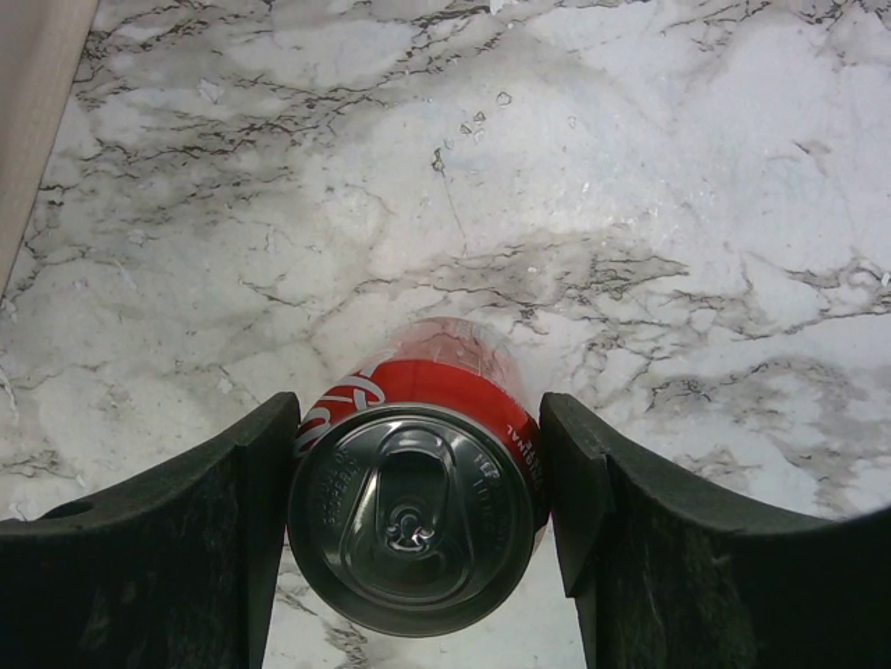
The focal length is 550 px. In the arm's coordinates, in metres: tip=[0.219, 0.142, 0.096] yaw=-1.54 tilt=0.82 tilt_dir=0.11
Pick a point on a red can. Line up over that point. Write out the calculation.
Red can: at (415, 516)
Going straight down, the gripper lands at: (423, 404)
Offset right in the image ~ 0.002 m
Offset up in the image ~ -0.017 m
Image right, in the arm's axes = (cos(yaw), sin(yaw)) = (cos(-1.54), sin(-1.54)) = (0.031, -1.000)
Image up, in the arm's axes = (-sin(yaw), cos(yaw)) = (1.000, 0.031)
Move = offset right * image right + offset up * image up = 0.002 * (0.031, -1.000) + (-0.017) * (1.000, 0.031) = (-0.017, -0.003) m
Goal = tip + move = (0.219, 0.142) + (-0.017, -0.003) = (0.202, 0.139) m
Distance to move = sqrt((-0.017)**2 + (-0.003)**2) = 0.017 m
Already lined up (within 0.02 m)? 0.017 < 0.02, so yes
